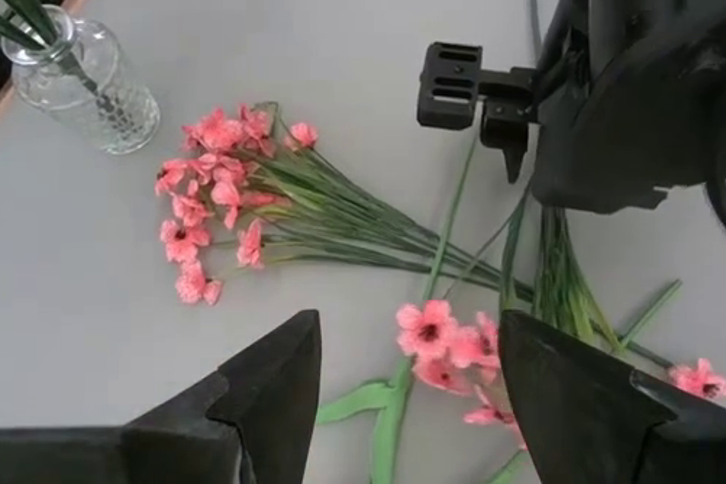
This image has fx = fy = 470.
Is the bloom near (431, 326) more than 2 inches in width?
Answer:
no
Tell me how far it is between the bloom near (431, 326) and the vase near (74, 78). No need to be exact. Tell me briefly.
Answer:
Roughly 11 inches in a straight line.
